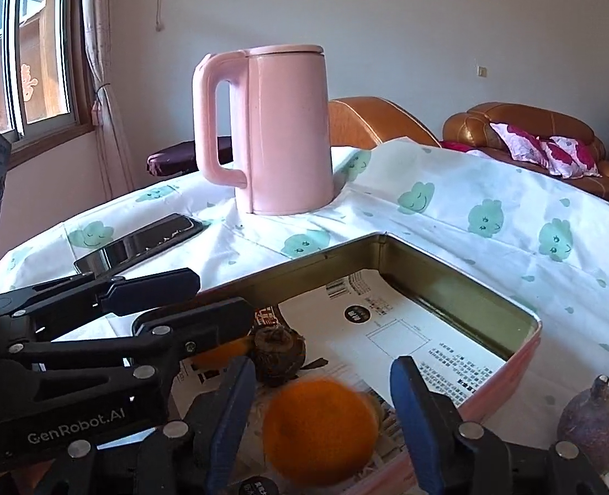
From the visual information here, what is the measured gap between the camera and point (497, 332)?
0.190 meters

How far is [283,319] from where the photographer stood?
23.8cm

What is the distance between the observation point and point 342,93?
7.460ft

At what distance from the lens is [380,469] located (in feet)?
0.322

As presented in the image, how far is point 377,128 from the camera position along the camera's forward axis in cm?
126.4

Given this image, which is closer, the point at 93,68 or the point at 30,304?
the point at 30,304

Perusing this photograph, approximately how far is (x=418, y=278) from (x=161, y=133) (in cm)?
231.2

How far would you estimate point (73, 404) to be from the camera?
0.228 ft

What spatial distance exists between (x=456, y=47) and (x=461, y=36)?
117 mm

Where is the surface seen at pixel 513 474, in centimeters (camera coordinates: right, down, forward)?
(4.9, 5.2, 5.4)

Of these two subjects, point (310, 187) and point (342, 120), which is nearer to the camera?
point (310, 187)

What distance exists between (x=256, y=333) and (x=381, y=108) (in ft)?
4.532

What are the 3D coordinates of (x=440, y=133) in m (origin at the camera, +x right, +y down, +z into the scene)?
(1.096, -0.951, 2.517)

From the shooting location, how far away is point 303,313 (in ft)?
0.797

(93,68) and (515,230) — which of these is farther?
(93,68)

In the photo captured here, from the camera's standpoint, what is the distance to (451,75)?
2.321 meters

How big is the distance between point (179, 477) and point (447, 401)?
75mm

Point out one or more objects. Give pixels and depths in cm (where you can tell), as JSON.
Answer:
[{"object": "blurred orange", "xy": [321, 431]}, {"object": "purple fruit", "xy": [597, 424]}, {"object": "pink kettle", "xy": [273, 128], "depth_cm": 38.9}, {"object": "dark brown fruit", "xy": [279, 349], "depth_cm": 18.8}, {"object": "black phone", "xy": [140, 242], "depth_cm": 36.8}, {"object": "pink tin tray", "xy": [527, 338]}]
